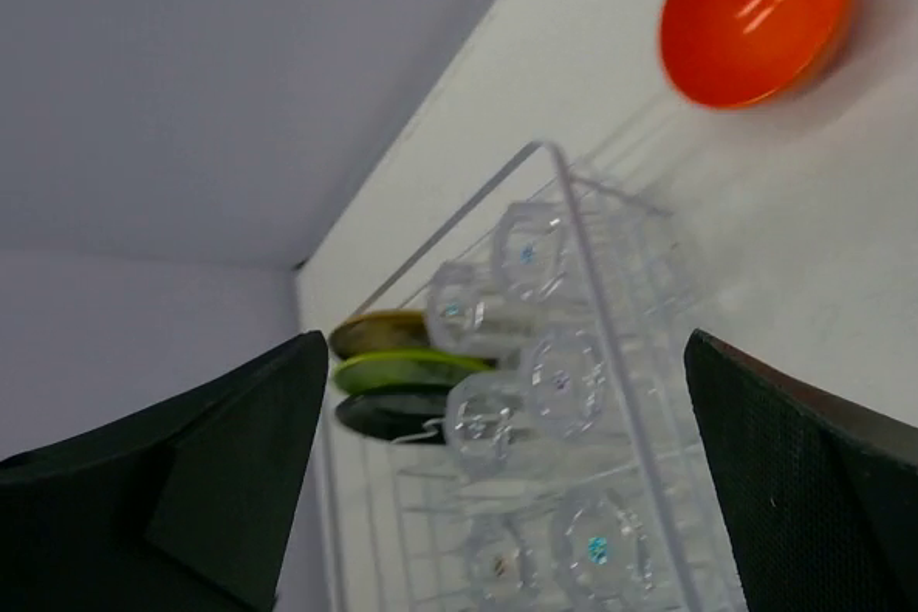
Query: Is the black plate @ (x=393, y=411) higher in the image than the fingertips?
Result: No
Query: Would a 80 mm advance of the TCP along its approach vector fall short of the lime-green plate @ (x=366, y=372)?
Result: Yes
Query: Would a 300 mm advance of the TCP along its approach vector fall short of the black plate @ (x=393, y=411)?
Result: No
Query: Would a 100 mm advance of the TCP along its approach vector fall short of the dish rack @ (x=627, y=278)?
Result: Yes
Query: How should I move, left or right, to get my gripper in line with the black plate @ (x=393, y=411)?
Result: left
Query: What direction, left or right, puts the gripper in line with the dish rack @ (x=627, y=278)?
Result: right
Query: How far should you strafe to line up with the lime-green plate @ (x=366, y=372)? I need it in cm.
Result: left by 10.9
